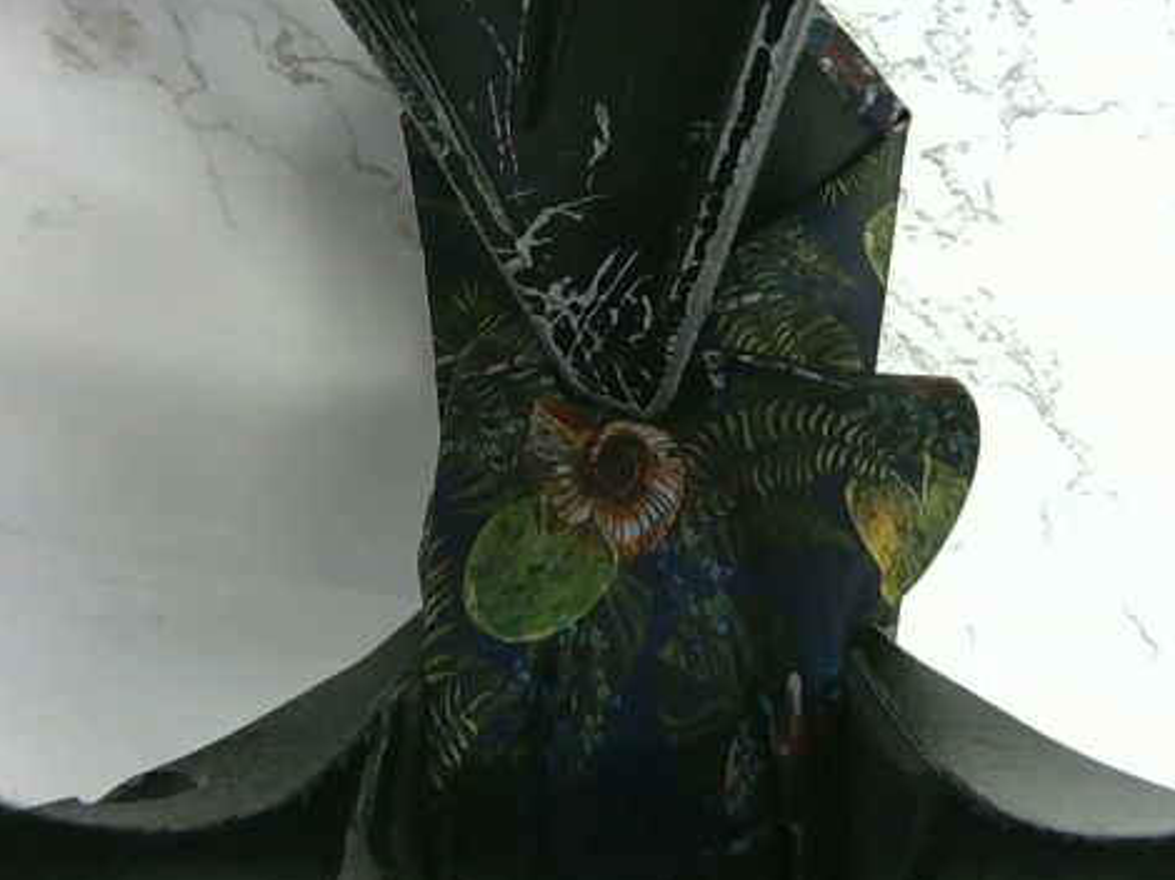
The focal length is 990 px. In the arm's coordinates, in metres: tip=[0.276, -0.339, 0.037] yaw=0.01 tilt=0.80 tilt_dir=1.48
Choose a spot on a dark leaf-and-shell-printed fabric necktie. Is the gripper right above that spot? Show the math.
Dark leaf-and-shell-printed fabric necktie: at (651, 593)
Where the gripper would land: (641, 601)
Error right in the picture ~ -0.003 m
Error up in the picture ~ 0.009 m
Picture right, in the arm's axes = (cos(yaw), sin(yaw)) = (cos(0.01), sin(0.01)) = (1.000, 0.010)
Picture up, in the arm's axes = (-sin(yaw), cos(yaw)) = (-0.010, 1.000)
Move = error right * picture right + error up * picture up = -0.003 * (1.000, 0.010) + 0.009 * (-0.010, 1.000) = (-0.003, 0.009) m
Target = tip + move = (0.276, -0.339) + (-0.003, 0.009) = (0.273, -0.330) m
Length of the move = sqrt((-0.003)**2 + 0.009**2) = 0.009 m
Lined up (within 0.02 m)? 0.009 < 0.02, so yes
